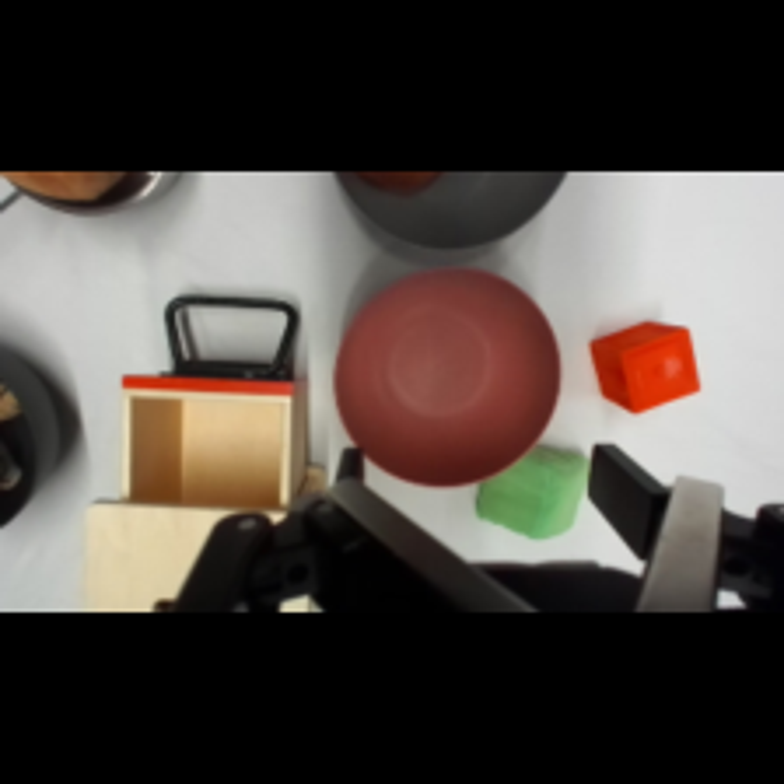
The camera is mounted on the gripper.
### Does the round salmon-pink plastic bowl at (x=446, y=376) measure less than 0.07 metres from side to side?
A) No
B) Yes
A)

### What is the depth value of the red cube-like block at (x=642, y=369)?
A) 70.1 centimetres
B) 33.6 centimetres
B)

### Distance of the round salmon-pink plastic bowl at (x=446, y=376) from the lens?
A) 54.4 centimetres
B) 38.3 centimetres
B)

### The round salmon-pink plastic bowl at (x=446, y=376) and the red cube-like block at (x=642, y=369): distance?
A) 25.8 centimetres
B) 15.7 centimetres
B)

